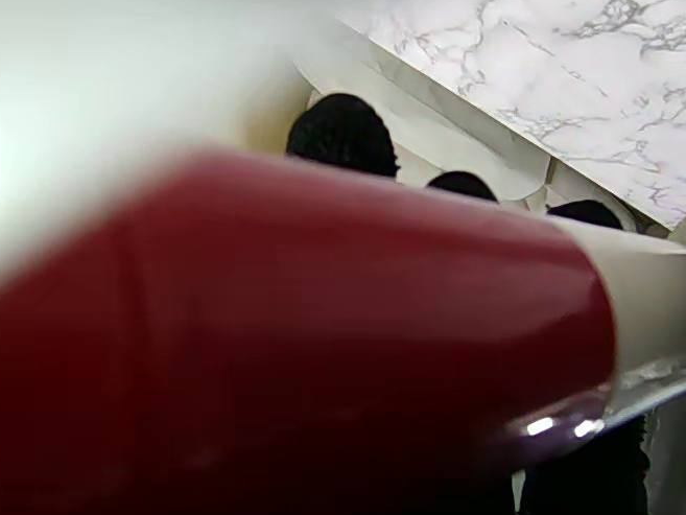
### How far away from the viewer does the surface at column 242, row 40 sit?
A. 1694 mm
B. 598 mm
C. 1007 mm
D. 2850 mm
B. 598 mm

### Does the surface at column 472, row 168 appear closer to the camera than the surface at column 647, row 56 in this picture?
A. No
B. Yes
A. No

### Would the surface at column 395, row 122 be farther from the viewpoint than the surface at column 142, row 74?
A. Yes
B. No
A. Yes

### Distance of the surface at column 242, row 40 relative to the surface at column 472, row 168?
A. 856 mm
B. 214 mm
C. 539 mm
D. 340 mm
D. 340 mm

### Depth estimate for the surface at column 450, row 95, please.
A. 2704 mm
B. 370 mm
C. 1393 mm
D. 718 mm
D. 718 mm

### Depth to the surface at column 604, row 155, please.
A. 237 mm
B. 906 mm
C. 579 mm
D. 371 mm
C. 579 mm

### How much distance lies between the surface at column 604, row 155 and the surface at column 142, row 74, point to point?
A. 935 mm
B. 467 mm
B. 467 mm

